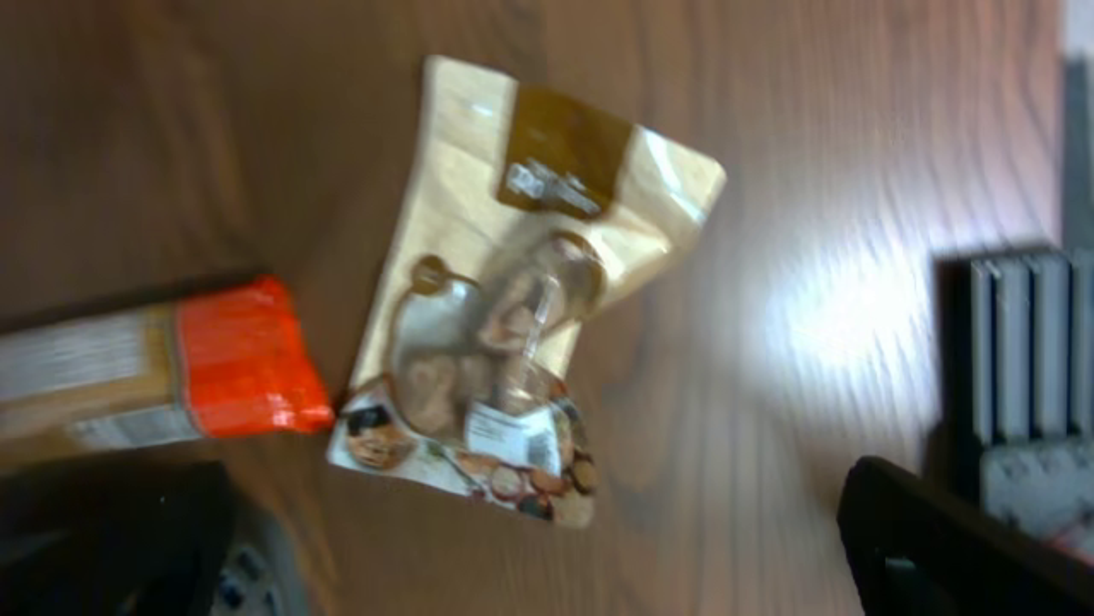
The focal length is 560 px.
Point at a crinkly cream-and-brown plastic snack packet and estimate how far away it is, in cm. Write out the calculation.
Pixel: (559, 199)
Opposite edges: (475, 496), (580, 103)
Size in the image = sqrt((580 - 475)^2 + (496 - 103)^2) = 407 px
Physical size: about 21.2 cm
Distance from the camera = focal length * physical size / size in the image = 560 * 21.2 / 407 = 29.2 cm
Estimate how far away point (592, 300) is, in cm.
28.3
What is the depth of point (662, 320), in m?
0.320
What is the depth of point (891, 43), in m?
0.291
